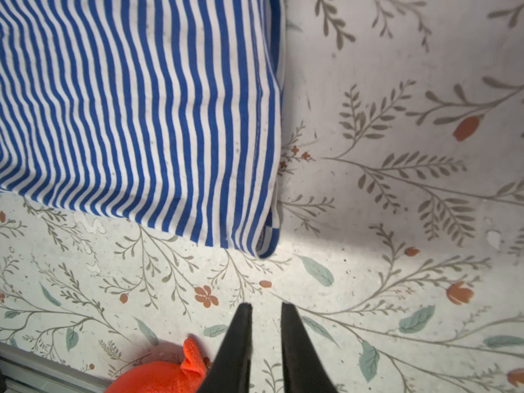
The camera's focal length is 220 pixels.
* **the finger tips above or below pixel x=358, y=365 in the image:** above
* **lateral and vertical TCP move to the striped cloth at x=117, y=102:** left: 9.1 centimeters, up: 7.2 centimeters
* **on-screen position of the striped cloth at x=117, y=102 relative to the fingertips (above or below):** above
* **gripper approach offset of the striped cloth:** 8.4 centimeters
